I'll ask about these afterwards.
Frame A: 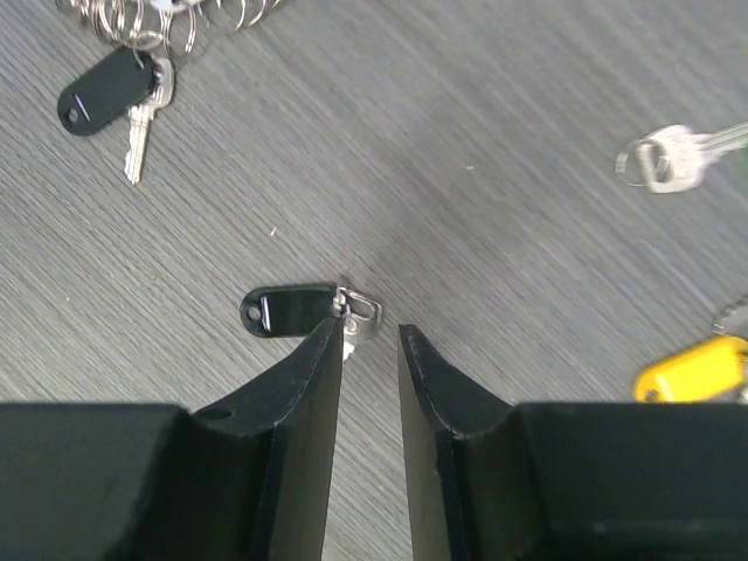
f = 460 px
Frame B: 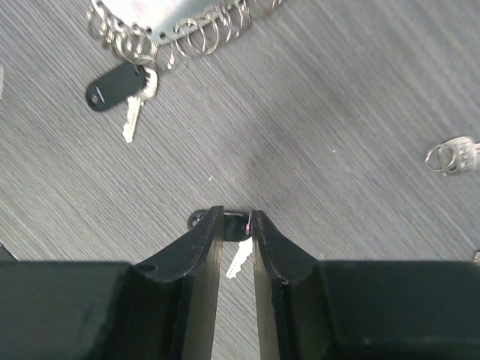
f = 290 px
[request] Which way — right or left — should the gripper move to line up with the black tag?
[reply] Left.
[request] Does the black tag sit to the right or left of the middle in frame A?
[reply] Left.
